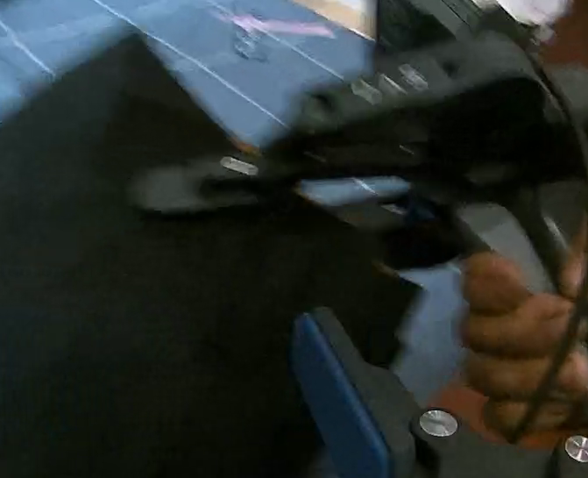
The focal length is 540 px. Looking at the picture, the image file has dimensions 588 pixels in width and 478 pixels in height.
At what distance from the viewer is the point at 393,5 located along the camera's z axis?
0.21 meters

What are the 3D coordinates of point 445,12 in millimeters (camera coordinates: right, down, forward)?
(64, -83, 192)

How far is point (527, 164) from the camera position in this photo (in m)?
0.17

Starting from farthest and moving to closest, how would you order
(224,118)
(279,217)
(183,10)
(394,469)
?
(183,10), (224,118), (279,217), (394,469)

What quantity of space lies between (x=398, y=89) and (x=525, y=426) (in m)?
0.12

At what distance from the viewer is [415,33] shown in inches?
8.09

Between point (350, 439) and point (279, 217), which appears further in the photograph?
point (279, 217)

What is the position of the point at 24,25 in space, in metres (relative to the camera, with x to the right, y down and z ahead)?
(-0.267, -0.216, 0.464)

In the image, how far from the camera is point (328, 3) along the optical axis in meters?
0.83

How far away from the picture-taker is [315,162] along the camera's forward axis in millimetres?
176

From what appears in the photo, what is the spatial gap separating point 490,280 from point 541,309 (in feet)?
0.07

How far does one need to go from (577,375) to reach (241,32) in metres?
0.49

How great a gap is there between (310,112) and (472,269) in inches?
3.07

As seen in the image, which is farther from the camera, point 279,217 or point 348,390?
point 279,217

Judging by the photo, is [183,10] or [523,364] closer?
[523,364]

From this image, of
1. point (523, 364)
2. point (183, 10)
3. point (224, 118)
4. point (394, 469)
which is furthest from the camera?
point (183, 10)

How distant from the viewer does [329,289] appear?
8.96 inches

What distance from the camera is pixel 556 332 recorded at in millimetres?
160

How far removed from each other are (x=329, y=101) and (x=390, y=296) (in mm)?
110

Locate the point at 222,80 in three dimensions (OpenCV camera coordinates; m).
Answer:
(-0.062, -0.142, 0.467)

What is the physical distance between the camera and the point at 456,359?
322 millimetres

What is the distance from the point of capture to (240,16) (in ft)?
1.88

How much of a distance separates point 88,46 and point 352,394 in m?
0.47
